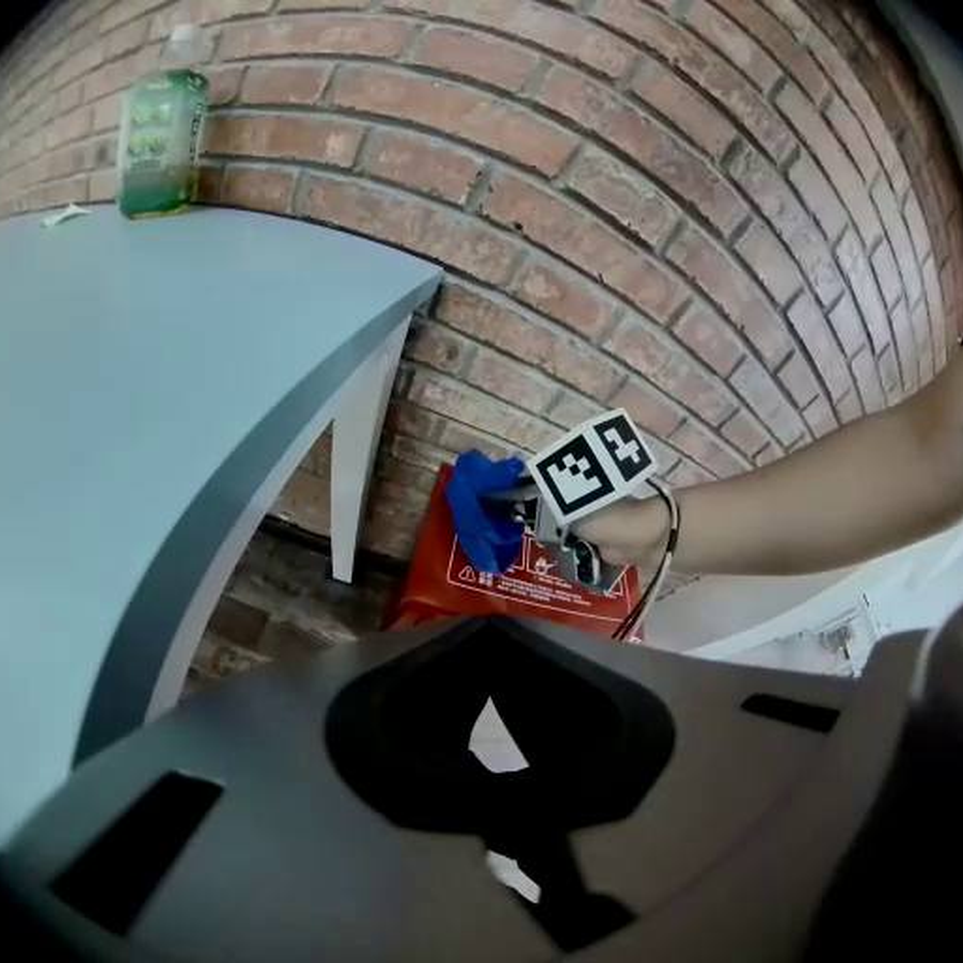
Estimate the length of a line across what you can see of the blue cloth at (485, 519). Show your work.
Actual span ~ 14.7 cm
Endpoints: (485, 456), (485, 572)
Span in pixels = 572 - 456 = 116 px
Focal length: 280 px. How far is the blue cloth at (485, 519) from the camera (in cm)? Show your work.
Distance = focal length * actual span / span in pixels = 280 * 14.7 / 116 = 35.5 cm
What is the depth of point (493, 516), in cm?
32.4
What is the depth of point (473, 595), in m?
0.301
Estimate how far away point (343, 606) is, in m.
0.686
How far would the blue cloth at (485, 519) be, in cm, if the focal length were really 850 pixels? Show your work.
Distance = focal length * actual span / span in pixels = 850 * 14.7 / 116 = 107.7 cm
